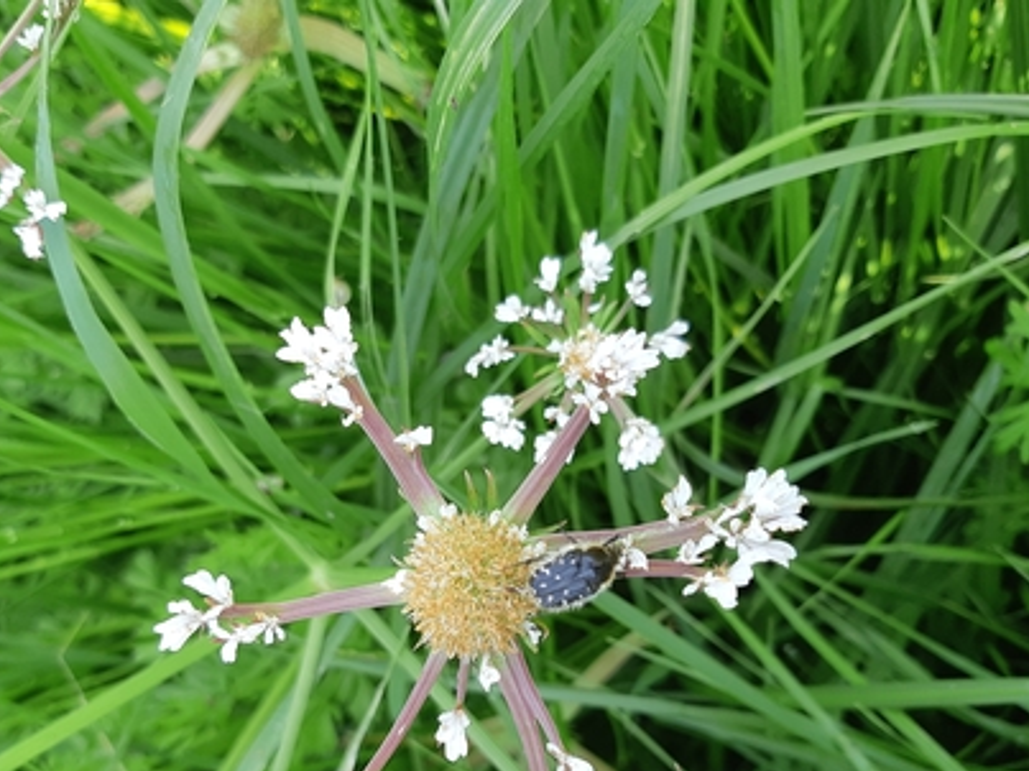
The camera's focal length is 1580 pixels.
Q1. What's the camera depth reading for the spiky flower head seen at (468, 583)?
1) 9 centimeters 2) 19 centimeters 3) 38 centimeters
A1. 2

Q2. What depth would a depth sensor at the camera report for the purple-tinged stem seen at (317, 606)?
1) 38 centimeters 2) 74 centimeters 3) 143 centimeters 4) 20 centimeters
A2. 4

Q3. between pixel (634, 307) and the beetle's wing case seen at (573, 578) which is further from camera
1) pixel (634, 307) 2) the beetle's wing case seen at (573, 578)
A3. 1

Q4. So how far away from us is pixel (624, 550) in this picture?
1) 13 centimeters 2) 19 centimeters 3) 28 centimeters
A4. 2

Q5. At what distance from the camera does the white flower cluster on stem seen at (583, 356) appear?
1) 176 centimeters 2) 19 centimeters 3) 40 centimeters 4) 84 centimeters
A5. 2

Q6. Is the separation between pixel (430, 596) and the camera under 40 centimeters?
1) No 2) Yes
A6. 2

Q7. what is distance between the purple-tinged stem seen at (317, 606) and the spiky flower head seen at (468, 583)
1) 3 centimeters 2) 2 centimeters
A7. 2

